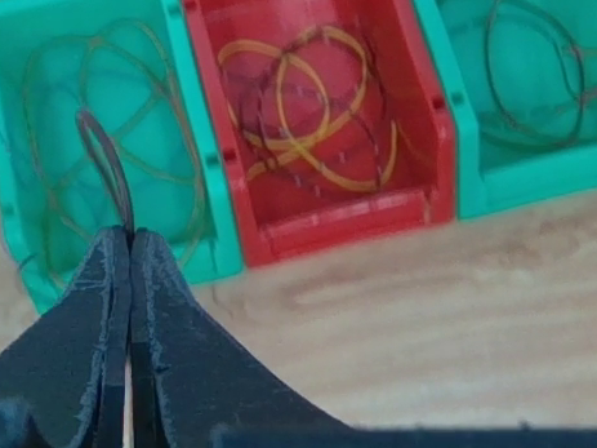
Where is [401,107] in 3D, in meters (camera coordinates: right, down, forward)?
(0.058, -0.069, 0.507)

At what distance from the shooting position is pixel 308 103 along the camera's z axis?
52.8cm

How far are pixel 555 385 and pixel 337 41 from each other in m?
0.236

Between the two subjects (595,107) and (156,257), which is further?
(595,107)

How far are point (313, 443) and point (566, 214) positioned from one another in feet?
1.708

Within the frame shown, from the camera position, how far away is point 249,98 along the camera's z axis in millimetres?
523

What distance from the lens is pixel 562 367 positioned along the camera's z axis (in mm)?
515

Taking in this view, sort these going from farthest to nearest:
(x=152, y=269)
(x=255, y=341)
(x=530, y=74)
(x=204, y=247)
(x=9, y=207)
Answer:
(x=530, y=74), (x=255, y=341), (x=204, y=247), (x=9, y=207), (x=152, y=269)

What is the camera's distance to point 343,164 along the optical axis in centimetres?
52.3

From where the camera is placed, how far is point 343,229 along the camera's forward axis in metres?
0.483

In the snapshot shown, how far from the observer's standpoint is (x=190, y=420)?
0.234ft

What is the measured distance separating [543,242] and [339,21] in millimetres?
180

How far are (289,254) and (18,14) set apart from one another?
207 mm

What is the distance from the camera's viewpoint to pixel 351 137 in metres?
0.527

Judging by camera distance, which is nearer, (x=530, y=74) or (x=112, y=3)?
(x=112, y=3)

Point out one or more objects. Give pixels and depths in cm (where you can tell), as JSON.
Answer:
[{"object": "thin brown wire", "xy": [99, 142]}, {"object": "red bin", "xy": [347, 229], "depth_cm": 48.3}, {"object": "cables", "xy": [298, 94]}]

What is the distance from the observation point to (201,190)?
46.2 cm

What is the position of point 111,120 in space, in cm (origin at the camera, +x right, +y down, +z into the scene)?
(-11.9, -6.5, 51.9)
